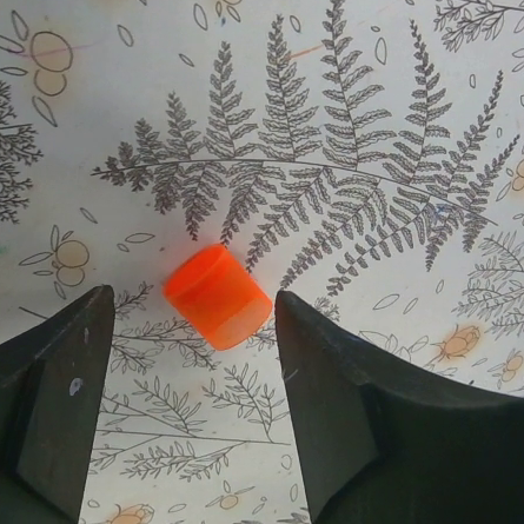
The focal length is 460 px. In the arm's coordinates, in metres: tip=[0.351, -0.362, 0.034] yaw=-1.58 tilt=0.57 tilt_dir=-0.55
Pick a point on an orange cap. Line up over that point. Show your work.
Orange cap: pixel (212, 291)
Spot straight below the gripper: (190, 298)
Error right in the picture ≈ 0.007 m
Error up in the picture ≈ 0.003 m
Picture right, in the arm's axes = (cos(yaw), sin(yaw)) = (cos(-1.58), sin(-1.58)) = (-0.009, -1.000)
Picture up, in the arm's axes = (-sin(yaw), cos(yaw)) = (1.000, -0.009)
Move = error right · picture right + error up · picture up = 0.007 · (-0.009, -1.000) + 0.003 · (1.000, -0.009) = (0.003, -0.007) m
Target = tip + move = (0.351, -0.362) + (0.003, -0.007) = (0.354, -0.369) m
Length of the move = √(0.003² + (-0.007)²) = 0.008 m
Lined up before moving (within 0.02 m)? 0.008 < 0.02, so yes
